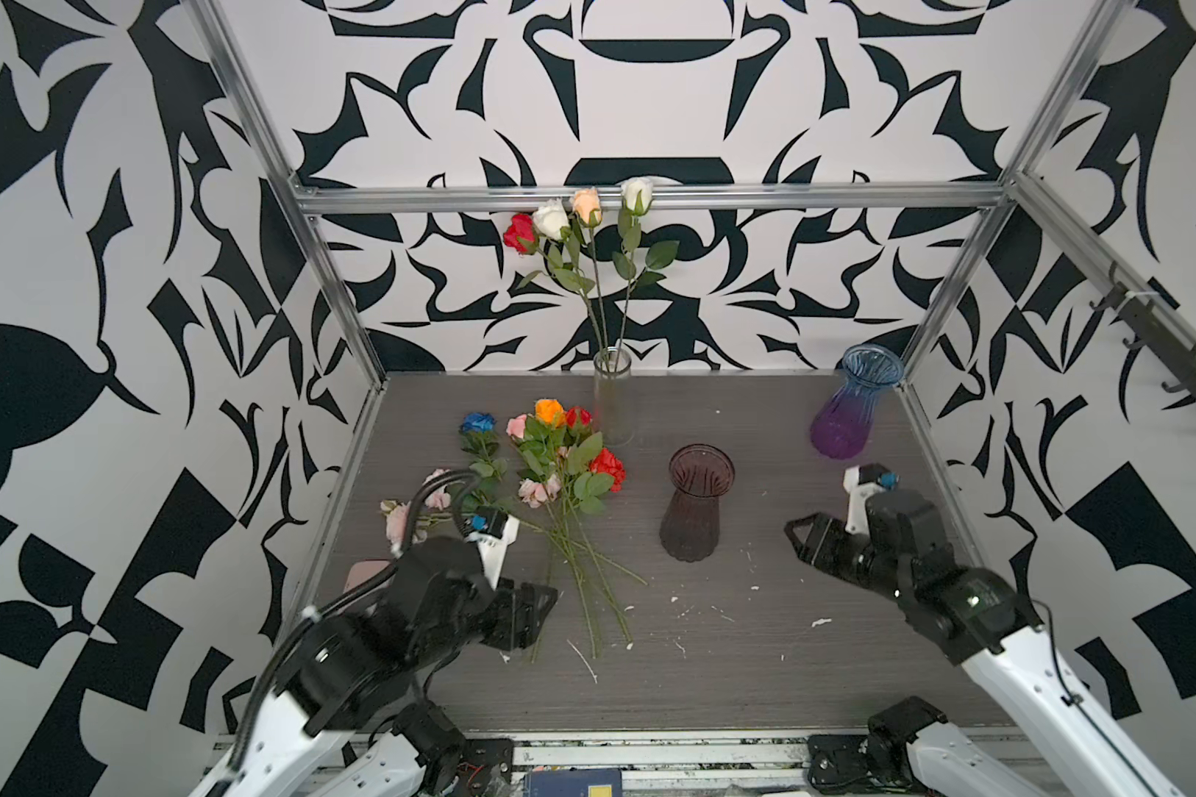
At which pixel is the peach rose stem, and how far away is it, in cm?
(587, 204), 88.5 cm
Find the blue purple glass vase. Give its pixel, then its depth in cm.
(843, 426), 105.0 cm
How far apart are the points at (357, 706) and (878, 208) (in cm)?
107.4
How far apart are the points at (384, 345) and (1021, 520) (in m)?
1.268
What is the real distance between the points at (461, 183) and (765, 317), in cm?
65.2
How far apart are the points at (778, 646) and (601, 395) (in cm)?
52.2
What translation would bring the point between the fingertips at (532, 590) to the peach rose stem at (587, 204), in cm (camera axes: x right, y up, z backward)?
5.7, 55.8, -19.0
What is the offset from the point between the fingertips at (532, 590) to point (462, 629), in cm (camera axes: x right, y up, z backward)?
-4.8, 0.2, 14.4
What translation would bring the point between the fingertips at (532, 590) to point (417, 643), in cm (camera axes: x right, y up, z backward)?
-7.6, 0.6, 19.0
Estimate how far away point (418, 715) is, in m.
0.673
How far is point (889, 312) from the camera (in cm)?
116.9
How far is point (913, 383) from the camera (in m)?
1.278
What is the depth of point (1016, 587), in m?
0.946
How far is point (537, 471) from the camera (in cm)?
100.8
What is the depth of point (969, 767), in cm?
58.3
